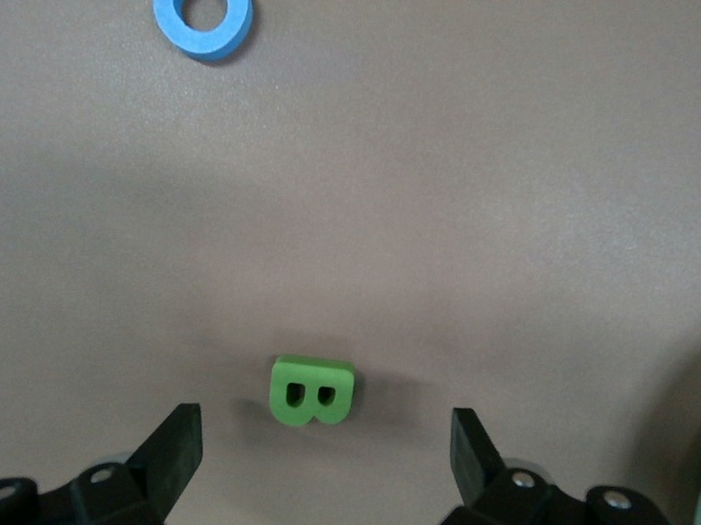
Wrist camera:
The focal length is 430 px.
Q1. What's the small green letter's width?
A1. 2.9 cm

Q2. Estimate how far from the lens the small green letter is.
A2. 15.3 cm

